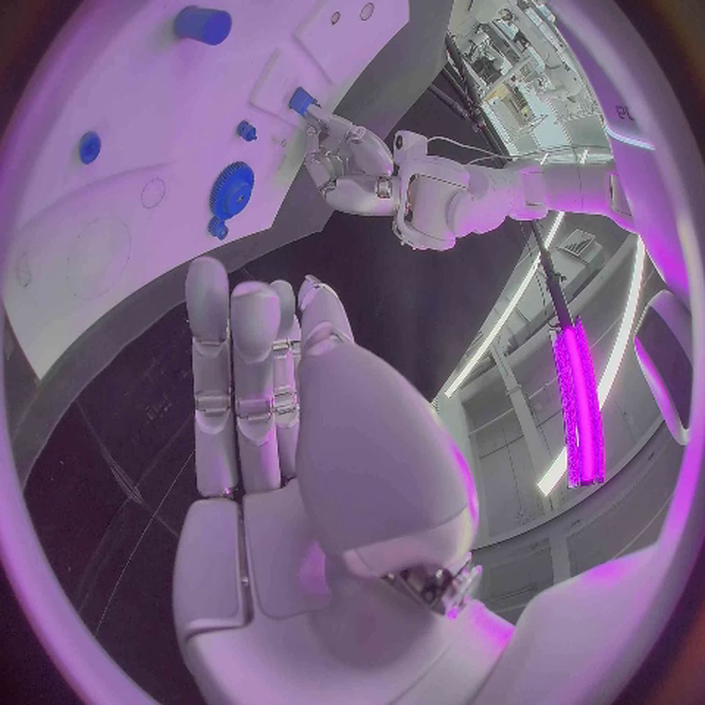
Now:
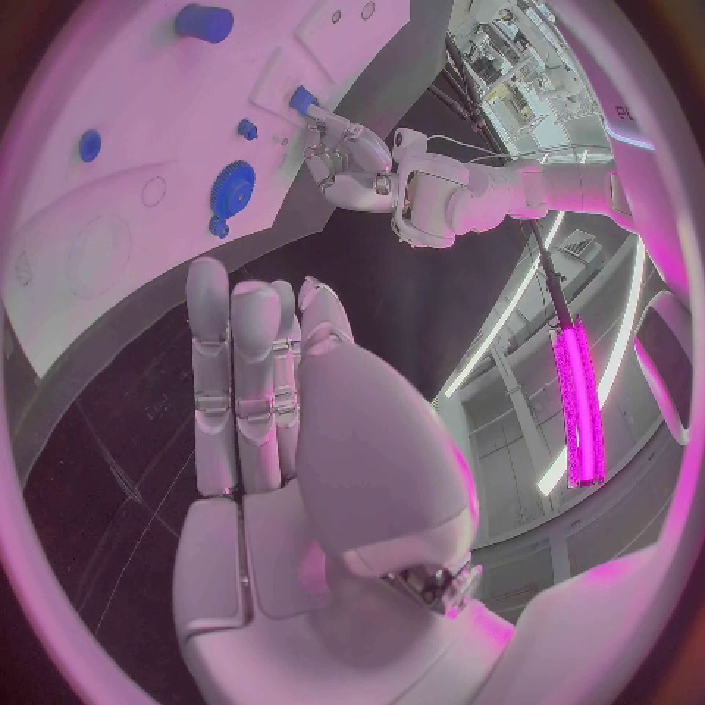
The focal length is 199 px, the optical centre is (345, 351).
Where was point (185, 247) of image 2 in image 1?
[185, 248]
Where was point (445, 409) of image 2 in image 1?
[445, 409]
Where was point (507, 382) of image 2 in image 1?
[507, 382]
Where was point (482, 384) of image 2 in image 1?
[482, 384]
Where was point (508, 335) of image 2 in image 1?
[508, 335]
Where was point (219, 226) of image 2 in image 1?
[218, 228]
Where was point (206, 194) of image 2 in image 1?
[205, 195]
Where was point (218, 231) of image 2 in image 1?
[217, 232]
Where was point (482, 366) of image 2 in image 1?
[482, 366]
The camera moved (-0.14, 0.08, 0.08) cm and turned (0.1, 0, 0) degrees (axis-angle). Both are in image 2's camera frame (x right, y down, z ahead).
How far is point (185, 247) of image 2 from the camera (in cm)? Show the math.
Match in image 1: (185, 248)
Lens distortion: too large to triangulate
Depth ~ 18.2 cm
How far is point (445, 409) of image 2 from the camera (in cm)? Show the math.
Match in image 1: (445, 409)
Lens distortion: too large to triangulate
Depth ~ 212.2 cm
